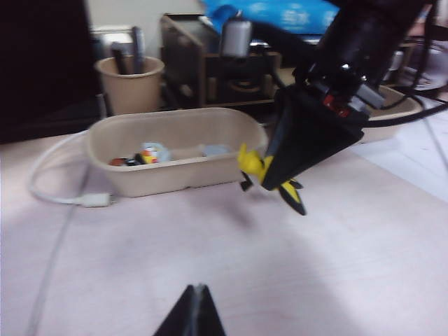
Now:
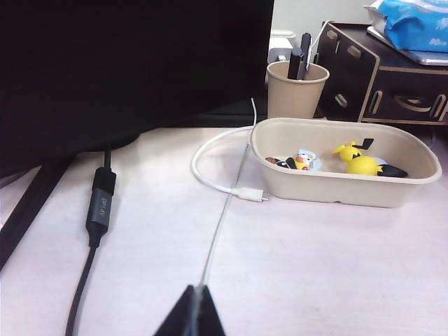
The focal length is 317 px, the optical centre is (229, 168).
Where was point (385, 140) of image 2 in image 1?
[222, 121]
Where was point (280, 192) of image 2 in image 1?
[127, 191]
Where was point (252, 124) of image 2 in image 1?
hidden
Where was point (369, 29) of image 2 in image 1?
[201, 18]
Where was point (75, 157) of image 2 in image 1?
out of view
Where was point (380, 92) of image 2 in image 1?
[213, 78]
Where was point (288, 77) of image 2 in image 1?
[120, 73]
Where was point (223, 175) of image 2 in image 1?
[66, 186]
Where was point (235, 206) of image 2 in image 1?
[79, 216]
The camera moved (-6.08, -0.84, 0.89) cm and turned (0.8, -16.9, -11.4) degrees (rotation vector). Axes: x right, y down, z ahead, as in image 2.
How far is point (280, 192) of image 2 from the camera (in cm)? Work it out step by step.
In image 1: (127, 191)
Lens distortion: small
Without the rotation = (127, 191) rotated by (-0.8, 16.9, 11.4) degrees = (220, 184)
Parallax in x = 220 - 280 = -60 px
Pixels from centre = 220 - 229 = -9 px
Depth = (focal length × move right - pixels from centre × move ahead) / parallax = (317 × (-6.08) - (-9) × 0.89) / (-60) = (-1927.36 - (-8.01)) / (-60) = -1919.35 / (-60) = 32.0 cm
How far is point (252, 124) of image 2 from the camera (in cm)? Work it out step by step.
In image 1: hidden, so can't triangulate
Depth by eye ≈ 46.8 cm
